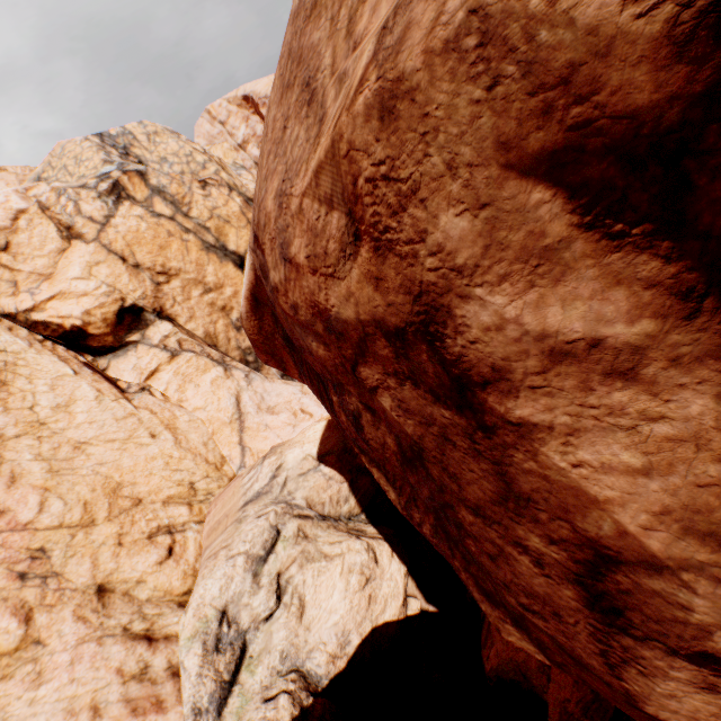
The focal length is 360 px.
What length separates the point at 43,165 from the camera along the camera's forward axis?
22.2 metres

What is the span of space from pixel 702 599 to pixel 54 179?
3004 centimetres

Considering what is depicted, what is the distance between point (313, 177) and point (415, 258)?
1.05 m

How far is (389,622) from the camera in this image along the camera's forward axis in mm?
11078

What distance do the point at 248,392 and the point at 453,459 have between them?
17.4 m

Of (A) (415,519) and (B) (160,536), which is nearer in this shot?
(A) (415,519)

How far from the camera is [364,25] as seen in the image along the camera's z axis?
8.22 ft

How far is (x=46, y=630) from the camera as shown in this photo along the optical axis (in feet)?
32.9

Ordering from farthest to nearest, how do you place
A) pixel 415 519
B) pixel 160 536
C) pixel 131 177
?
1. pixel 131 177
2. pixel 160 536
3. pixel 415 519

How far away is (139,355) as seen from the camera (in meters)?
19.1

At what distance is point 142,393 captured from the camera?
17.8 metres

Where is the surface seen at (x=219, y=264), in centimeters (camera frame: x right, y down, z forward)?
(-920, -627, 2347)

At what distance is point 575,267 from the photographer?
5.26 feet

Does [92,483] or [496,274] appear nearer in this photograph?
[496,274]

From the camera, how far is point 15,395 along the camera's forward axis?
1437cm

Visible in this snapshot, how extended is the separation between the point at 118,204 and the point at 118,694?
22.1 metres

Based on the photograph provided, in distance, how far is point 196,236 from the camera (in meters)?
22.7

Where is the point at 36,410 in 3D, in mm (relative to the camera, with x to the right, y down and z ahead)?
(-12915, 1999, 14375)

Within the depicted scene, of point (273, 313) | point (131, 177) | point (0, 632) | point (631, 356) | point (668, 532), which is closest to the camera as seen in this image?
point (631, 356)

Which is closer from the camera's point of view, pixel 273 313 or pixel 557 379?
pixel 557 379

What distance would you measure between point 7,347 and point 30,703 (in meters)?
13.1

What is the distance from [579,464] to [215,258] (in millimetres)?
24955

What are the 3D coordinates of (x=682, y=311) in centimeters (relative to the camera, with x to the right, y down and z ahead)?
(130, -20, 145)
